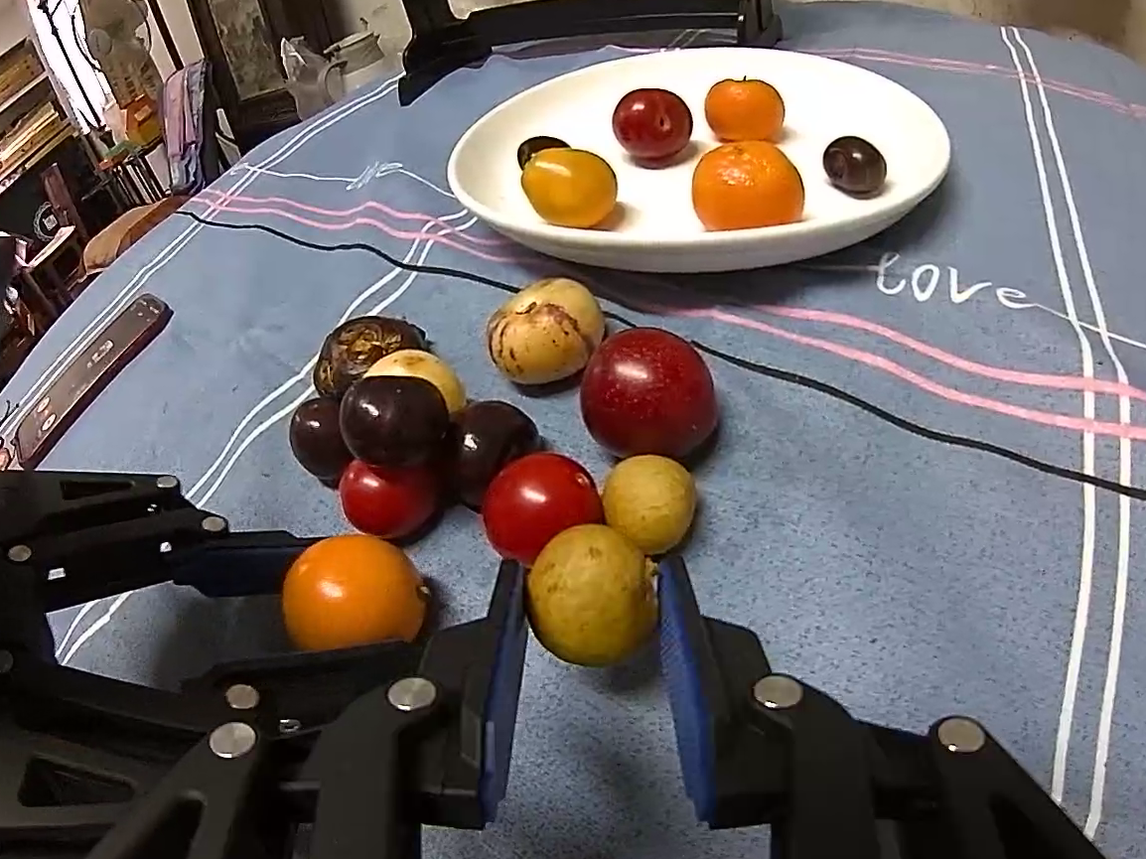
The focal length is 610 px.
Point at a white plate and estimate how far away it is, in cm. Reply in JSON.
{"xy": [585, 94], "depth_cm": 35.6}
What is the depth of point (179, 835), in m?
0.048
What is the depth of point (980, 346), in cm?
18.2
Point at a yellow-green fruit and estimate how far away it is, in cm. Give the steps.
Location: (591, 583)
Edge pixels: (592, 524), (592, 665)
Span in pixels = 665 - 524 = 141 px
Real span ≈ 2.8 cm
Depth = focal length * real span / span in pixels = 610 * 2.8 / 141 = 12.1 cm
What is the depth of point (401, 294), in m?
0.277
